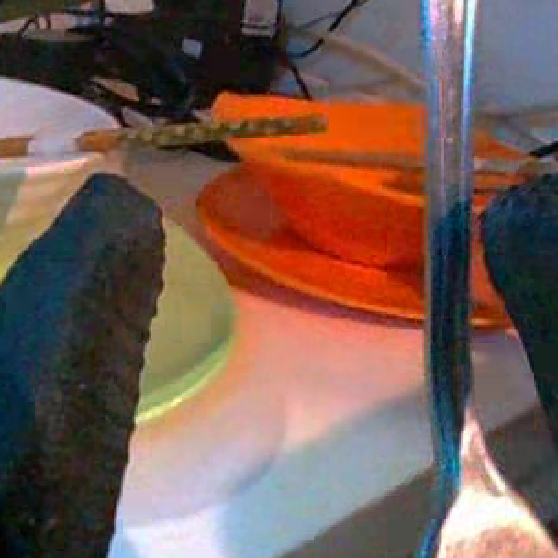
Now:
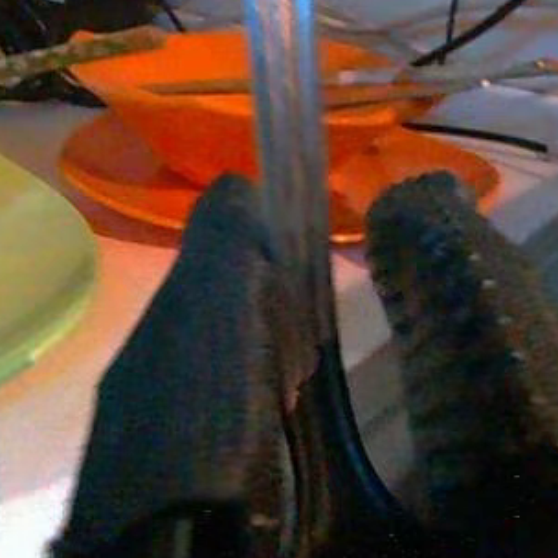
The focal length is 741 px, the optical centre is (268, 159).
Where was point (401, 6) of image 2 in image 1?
[525, 94]
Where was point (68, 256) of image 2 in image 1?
[209, 305]
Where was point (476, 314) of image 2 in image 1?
on the gripper
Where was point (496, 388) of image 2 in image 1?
on the gripper
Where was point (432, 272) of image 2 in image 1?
on the gripper
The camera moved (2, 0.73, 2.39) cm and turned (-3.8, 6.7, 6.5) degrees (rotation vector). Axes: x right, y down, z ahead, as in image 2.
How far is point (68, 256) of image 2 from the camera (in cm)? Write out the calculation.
Same point in image 1: (209, 305)
Lens distortion: small
Corrected for the turn = (209, 305) rotated by (3.8, -6.7, -6.5) degrees = (136, 267)
Parallax in x = 136 − 68 = 68 px
Pixels from centre = 136 − 268 = -132 px
Depth = (focal length × move right − pixels from centre × move ahead) / parallax = (741 × 2 − (-132) × 2.39) / 68 = (1482 − (-315.48)) / 68 = 1797.48 / 68 = 26.4 cm
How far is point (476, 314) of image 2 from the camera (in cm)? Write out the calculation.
Same point in image 1: it moves with the camera, so can't triangulate
Depth ≈ 6.7 cm
